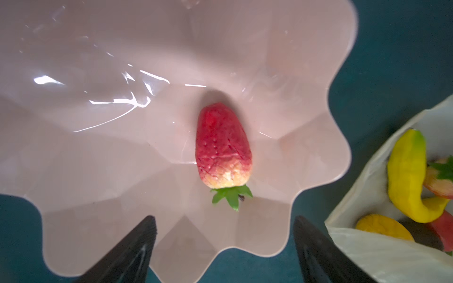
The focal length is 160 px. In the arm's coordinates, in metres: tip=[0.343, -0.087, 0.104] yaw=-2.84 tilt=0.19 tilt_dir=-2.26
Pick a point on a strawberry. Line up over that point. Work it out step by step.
Strawberry: pixel (223, 147)
Spot straight below the gripper: (216, 182)
Error right in the picture ≈ 0.007 m
Error up in the picture ≈ 0.028 m
Picture right, in the arm's axes = (cos(yaw), sin(yaw)) = (cos(-2.84), sin(-2.84)) = (-0.955, -0.297)
Picture up, in the arm's axes = (-sin(yaw), cos(yaw)) = (0.297, -0.955)
Move = error right × picture right + error up × picture up = 0.007 × (-0.955, -0.297) + 0.028 × (0.297, -0.955) = (0.002, -0.029) m
New position = tip + move = (0.343, -0.087) + (0.002, -0.029) = (0.345, -0.116) m
Length of the move = √(0.002² + (-0.029)²) = 0.029 m
Lined up before the move (within 0.02 m)? 0.029 ≥ 0.02, so no
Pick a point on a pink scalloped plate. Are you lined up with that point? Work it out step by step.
Pink scalloped plate: pixel (98, 159)
Spot straight below the gripper: (216, 182)
Error right in the picture ≈ -0.101 m
Error up in the picture ≈ 0.016 m
Picture right, in the arm's axes = (cos(yaw), sin(yaw)) = (cos(-2.84), sin(-2.84)) = (-0.955, -0.297)
Picture up, in the arm's axes = (-sin(yaw), cos(yaw)) = (0.297, -0.955)
Move = error right × picture right + error up × picture up = -0.101 × (-0.955, -0.297) + 0.016 × (0.297, -0.955) = (0.101, 0.015) m
New position = tip + move = (0.343, -0.087) + (0.101, 0.015) = (0.444, -0.072) m
Length of the move = √(0.101² + 0.015²) = 0.102 m
Lined up (within 0.02 m)? 0.102 ≥ 0.02, so no
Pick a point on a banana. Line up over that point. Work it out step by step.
Banana: pixel (407, 176)
Spot straight below the gripper: (216, 182)
Error right in the picture ≈ 0.250 m
Error up in the picture ≈ -0.035 m, ignoring height (the point only appears above the landing spot because of the viewpoint)
Picture right, in the arm's axes = (cos(yaw), sin(yaw)) = (cos(-2.84), sin(-2.84)) = (-0.955, -0.297)
Picture up, in the arm's axes = (-sin(yaw), cos(yaw)) = (0.297, -0.955)
Move = error right × picture right + error up × picture up = 0.250 × (-0.955, -0.297) + (-0.035) × (0.297, -0.955) = (-0.249, -0.041) m
New position = tip + move = (0.343, -0.087) + (-0.249, -0.041) = (0.094, -0.128) m
Length of the move = √((-0.249)² + (-0.041)²) = 0.252 m
Lined up before the move (within 0.02 m)? 0.252 ≥ 0.02, so no
